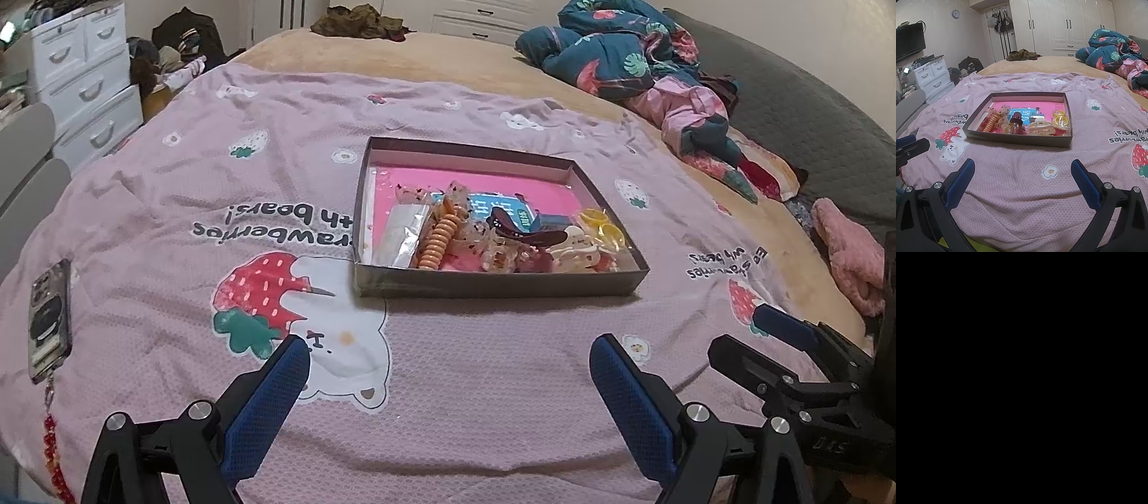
[INFO] nearer item, point 999,200 vs point 1012,157: Point 999,200.
[INFO] farther from lens, point 963,65 or point 1040,83: Point 963,65.
[INFO] measured depth of point 921,114: 51.0 cm.
[INFO] point 1102,49 distance from lens: 78.4 cm.
[INFO] sensor-to-point 983,58 distance: 276.9 cm.
